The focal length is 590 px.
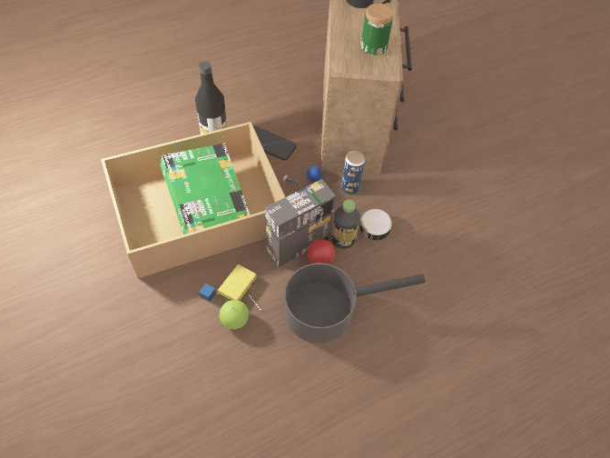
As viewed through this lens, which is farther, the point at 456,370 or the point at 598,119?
the point at 598,119

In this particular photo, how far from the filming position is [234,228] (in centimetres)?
148.2

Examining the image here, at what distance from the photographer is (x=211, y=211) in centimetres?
151.2

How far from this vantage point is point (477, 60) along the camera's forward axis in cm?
199.5

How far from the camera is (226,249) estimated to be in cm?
154.7

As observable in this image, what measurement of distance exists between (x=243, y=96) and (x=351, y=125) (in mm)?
463

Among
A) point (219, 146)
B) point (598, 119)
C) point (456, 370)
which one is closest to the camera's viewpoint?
point (456, 370)

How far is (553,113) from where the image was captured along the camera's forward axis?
187.3 cm

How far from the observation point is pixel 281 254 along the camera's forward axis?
1487 mm

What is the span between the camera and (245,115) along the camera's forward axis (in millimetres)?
1813

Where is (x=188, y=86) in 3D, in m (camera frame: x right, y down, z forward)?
(-0.363, -0.443, 1.870)

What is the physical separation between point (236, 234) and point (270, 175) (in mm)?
184

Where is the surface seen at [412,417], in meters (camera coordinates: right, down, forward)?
(0.244, 0.429, 1.330)

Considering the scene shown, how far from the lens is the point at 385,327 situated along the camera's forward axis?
4.749 feet

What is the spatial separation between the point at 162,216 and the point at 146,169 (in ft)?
0.464

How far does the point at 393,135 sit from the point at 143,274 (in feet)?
2.734

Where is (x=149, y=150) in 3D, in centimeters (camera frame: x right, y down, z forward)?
(-40.7, -20.6, 157.7)

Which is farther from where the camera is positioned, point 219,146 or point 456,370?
point 219,146

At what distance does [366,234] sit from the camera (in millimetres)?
1576

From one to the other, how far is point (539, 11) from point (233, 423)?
71.79 inches

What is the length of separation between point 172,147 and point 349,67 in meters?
0.522

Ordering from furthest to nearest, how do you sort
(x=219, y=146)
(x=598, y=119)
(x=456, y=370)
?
1. (x=598, y=119)
2. (x=219, y=146)
3. (x=456, y=370)
